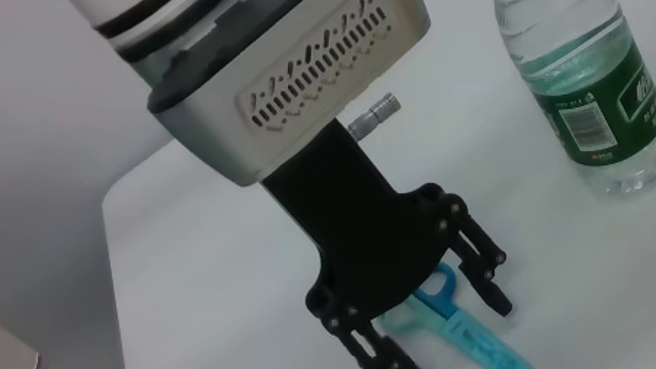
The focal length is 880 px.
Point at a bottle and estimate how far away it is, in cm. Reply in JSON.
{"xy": [565, 32], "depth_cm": 42.5}
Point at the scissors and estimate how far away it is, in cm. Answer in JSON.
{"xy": [426, 310], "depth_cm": 49.4}
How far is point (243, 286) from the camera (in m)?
0.612
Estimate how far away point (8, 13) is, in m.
0.746
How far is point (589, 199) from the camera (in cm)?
50.2
